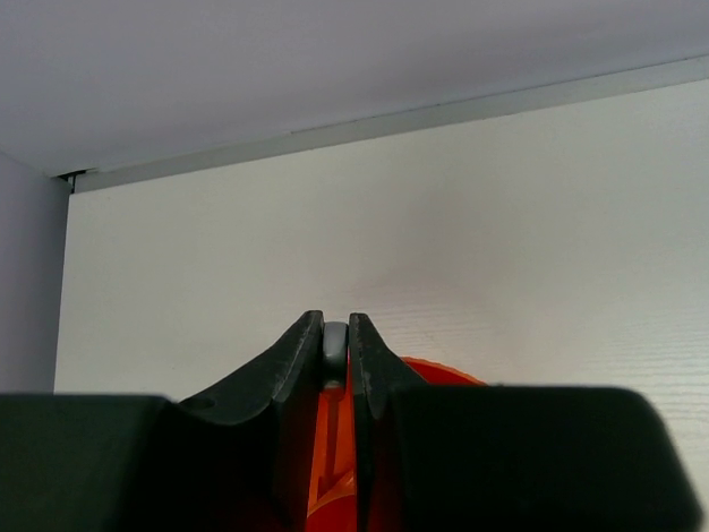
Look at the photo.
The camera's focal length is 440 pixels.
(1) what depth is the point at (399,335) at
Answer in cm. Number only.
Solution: 26.6
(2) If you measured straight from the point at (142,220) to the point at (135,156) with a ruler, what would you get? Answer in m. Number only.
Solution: 0.055
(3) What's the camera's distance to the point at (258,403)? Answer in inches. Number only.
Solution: 2.9
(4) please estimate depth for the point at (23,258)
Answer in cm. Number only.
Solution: 33.5
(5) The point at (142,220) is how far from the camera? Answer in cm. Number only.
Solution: 32.6
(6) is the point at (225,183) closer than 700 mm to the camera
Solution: Yes.
